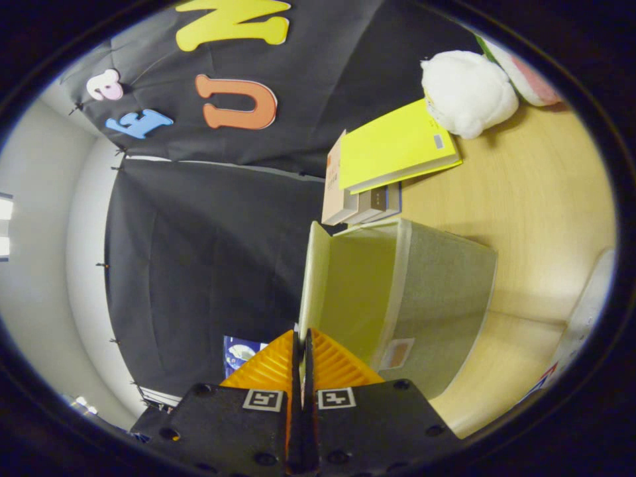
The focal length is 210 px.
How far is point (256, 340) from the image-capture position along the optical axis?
0.945m

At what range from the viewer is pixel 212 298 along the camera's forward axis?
89.7 cm

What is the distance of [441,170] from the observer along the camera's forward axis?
13.43 inches

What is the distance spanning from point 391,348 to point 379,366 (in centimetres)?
2.0

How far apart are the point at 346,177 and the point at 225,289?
80.0 centimetres

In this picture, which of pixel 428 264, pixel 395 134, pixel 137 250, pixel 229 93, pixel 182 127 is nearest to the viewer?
pixel 428 264

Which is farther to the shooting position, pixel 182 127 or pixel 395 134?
pixel 182 127

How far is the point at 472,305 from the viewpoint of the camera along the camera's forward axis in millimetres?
162

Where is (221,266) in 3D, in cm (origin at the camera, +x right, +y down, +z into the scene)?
(-44.6, 14.9, 91.4)

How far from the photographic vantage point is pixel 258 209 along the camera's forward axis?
3.095 ft

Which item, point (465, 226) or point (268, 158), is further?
point (268, 158)

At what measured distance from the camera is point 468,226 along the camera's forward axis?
0.271 meters

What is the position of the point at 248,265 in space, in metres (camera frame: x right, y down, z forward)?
(-0.319, 0.142, 0.946)

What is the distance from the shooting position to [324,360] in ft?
0.307

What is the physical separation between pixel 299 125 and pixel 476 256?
68.3cm

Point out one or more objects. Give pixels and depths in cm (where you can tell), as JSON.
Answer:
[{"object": "wooden table", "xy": [540, 198]}, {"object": "white plush toy", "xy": [468, 93]}, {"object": "grey fabric storage box", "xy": [448, 297], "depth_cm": 14.8}]

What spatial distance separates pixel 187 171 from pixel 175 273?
0.582 meters

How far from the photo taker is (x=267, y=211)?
952mm
